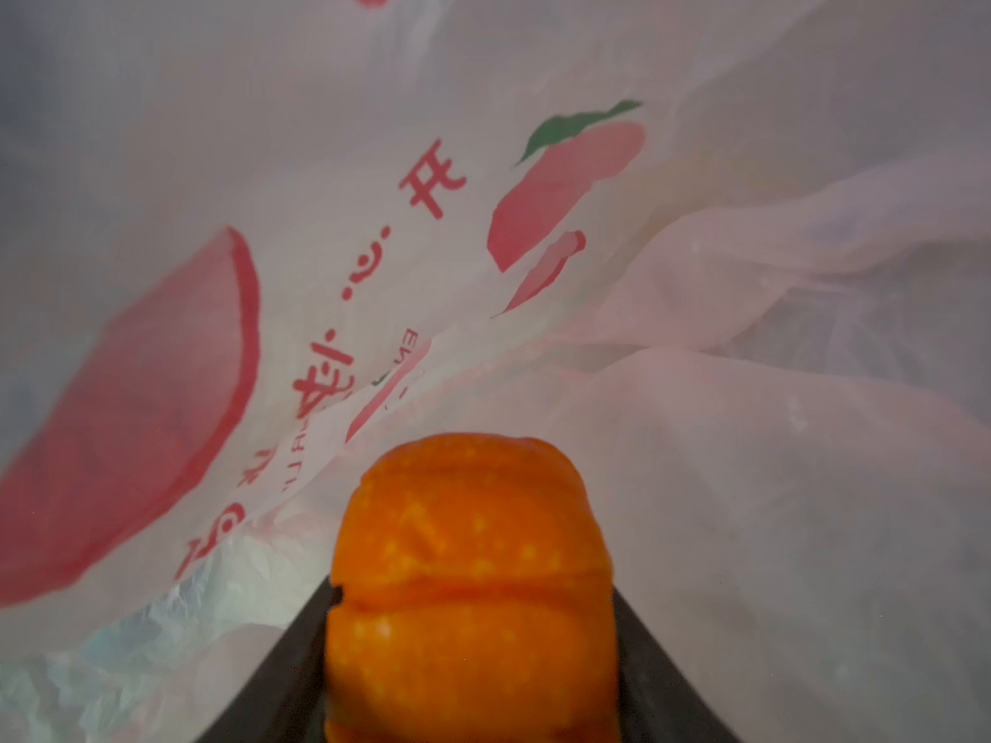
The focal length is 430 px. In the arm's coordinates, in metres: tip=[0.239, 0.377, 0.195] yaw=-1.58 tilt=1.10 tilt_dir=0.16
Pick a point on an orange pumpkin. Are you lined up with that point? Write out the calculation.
Orange pumpkin: at (470, 626)
Spot straight below the gripper: (455, 592)
Error right in the image ≈ 0.010 m
Error up in the image ≈ -0.007 m
Image right, in the arm's axes = (cos(yaw), sin(yaw)) = (cos(-1.58), sin(-1.58)) = (-0.009, -1.000)
Image up, in the arm's axes = (-sin(yaw), cos(yaw)) = (1.000, -0.009)
Move = error right × image right + error up × image up = 0.010 × (-0.009, -1.000) + (-0.007) × (1.000, -0.009) = (-0.007, -0.010) m
Goal = tip + move = (0.239, 0.377) + (-0.007, -0.010) = (0.232, 0.367) m
Distance to move = √((-0.007)² + (-0.010)²) = 0.012 m
Lined up (within 0.02 m)? 0.012 < 0.02, so yes
